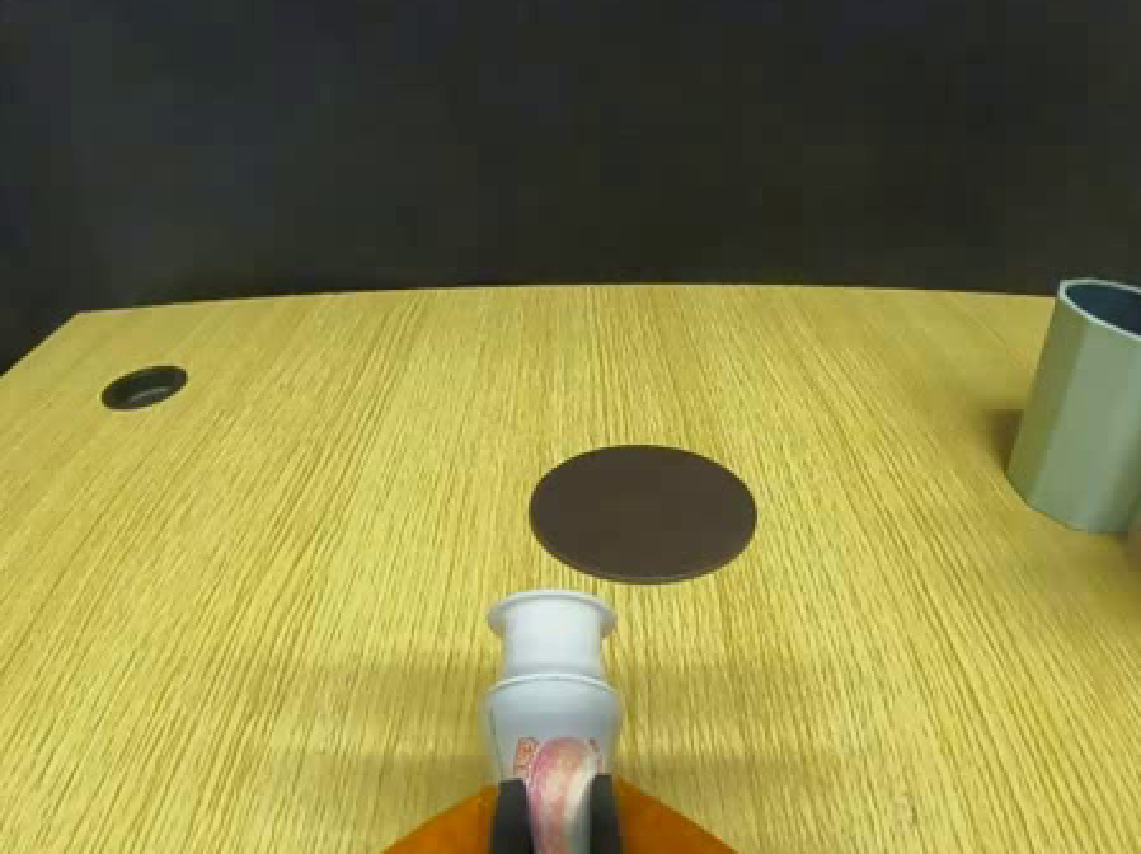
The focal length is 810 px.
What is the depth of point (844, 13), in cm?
42.5
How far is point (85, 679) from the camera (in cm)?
27.6
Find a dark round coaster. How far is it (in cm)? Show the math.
Position in the image: (644, 517)
Endpoints: (529, 513), (756, 513)
Span in the image = 756 − 529 = 227 px
True span ≈ 10.2 cm
Distance = focal length × true span ÷ span in the image = 810 × 10.2 ÷ 227 = 36.4 cm
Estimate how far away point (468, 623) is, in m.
0.307
